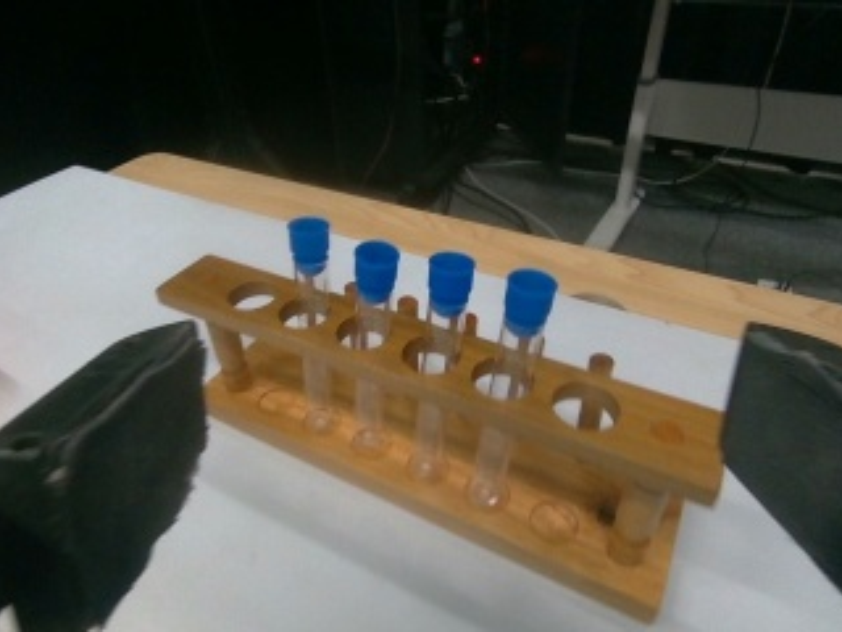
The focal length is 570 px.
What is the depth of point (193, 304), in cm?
25.6
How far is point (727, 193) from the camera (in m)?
1.793
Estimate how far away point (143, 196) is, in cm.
54.1
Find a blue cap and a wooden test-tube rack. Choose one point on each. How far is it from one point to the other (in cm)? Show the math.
Blue cap: at (448, 264), depth ≈ 19.9 cm
Wooden test-tube rack: at (659, 446), depth ≈ 18.2 cm
Difference in the image plane ≈ 8.9 cm
Depth difference = 19.9 − 18.2 = 1.7 cm
Distance = √(difference in the image plane² + depth difference²) = √(8.9² + 1.7²) = 9.1 cm
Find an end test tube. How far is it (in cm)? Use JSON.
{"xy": [530, 285], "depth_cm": 18.5}
